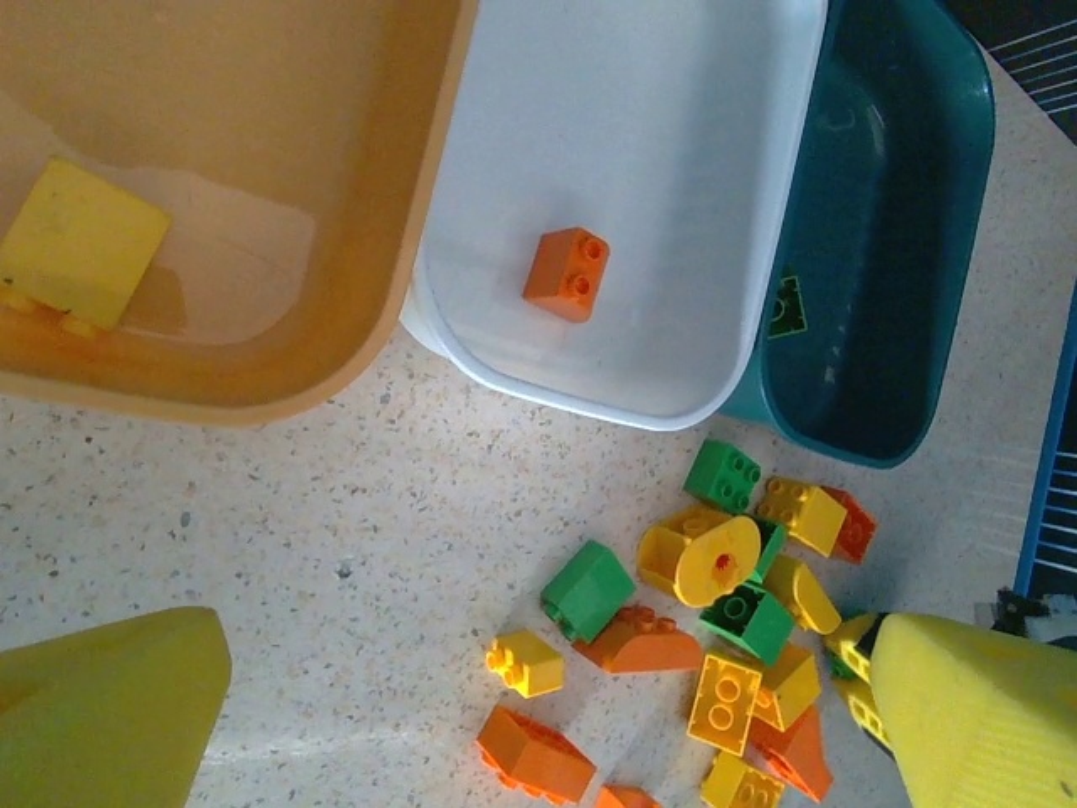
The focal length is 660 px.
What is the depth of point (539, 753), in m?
0.292
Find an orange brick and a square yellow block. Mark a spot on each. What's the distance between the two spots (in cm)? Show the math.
Orange brick: pixel (569, 256), depth ≈ 27.5 cm
Square yellow block: pixel (79, 244), depth ≈ 17.9 cm
Gap in the image plane ≈ 14.1 cm
Depth gap = 27.5 − 17.9 = 9.6 cm
Total distance = √(gap in the image plane² + depth gap²) = √(14.1² + 9.6²) = 17.1 cm
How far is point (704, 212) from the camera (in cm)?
31.5
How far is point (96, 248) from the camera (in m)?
0.181
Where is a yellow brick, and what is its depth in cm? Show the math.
Position in the image: (529, 665)
Edge pixels: (494, 639), (560, 689)
Size in the image = √((560 − 494)² + (689 − 639)²) = 83 px
Physical size ≈ 3.7 cm
Distance = focal length × physical size ÷ size in the image = 660 × 3.7 ÷ 83 = 29.4 cm
